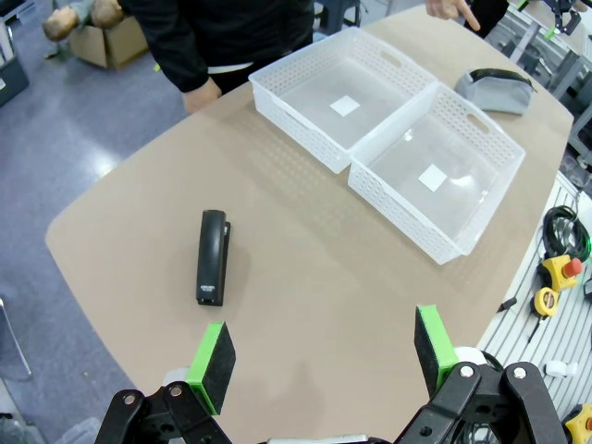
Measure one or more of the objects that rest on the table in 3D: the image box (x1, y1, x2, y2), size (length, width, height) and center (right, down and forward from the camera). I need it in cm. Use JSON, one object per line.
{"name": "black stapler", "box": [196, 210, 231, 306], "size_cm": [11.2, 3.4, 5.9], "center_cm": [-10.4, 5.0, 41.5]}
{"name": "white plastic basket", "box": [349, 83, 524, 265], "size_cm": [33.8, 22.3, 7.2], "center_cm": [26.0, -10.9, 52.5]}

